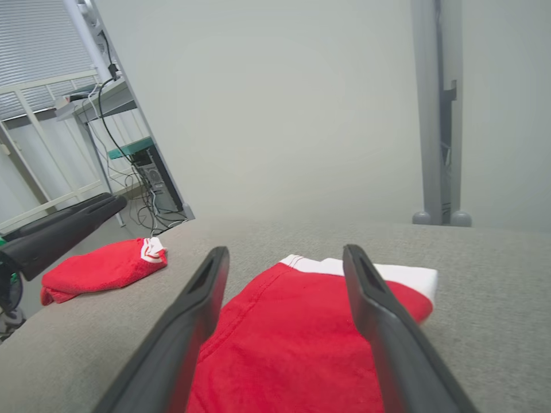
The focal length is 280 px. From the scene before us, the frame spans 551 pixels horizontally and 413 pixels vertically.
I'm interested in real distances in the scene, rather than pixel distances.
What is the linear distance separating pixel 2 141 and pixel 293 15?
2.623 metres

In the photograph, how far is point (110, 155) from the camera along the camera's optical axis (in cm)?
167.5

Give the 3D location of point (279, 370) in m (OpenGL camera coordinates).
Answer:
(0.002, -0.099, -0.162)

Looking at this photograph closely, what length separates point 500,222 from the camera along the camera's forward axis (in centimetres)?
55.9

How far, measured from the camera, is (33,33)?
7.366 ft

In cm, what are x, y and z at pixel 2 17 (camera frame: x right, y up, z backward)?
(-201.8, 140.1, -210.9)

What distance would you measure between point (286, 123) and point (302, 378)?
67.8 cm

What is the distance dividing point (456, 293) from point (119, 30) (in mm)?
1192

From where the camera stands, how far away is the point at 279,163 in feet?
2.723

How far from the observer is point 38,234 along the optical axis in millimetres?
210

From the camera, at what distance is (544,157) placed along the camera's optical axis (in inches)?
18.53

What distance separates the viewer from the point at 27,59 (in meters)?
2.237

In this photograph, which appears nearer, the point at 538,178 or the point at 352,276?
the point at 352,276

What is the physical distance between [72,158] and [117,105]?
1515mm

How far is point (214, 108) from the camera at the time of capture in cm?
88.1

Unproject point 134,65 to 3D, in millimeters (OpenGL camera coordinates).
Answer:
(-482, 482, -1007)

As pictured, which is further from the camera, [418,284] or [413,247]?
[413,247]

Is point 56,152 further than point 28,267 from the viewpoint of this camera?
Yes

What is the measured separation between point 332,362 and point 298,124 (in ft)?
2.129

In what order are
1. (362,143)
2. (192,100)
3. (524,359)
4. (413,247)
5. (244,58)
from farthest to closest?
(192,100), (244,58), (362,143), (413,247), (524,359)

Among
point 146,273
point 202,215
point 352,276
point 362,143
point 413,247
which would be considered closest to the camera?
point 352,276

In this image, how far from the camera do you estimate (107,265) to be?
1.573 ft

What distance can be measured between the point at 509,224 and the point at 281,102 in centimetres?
57.6
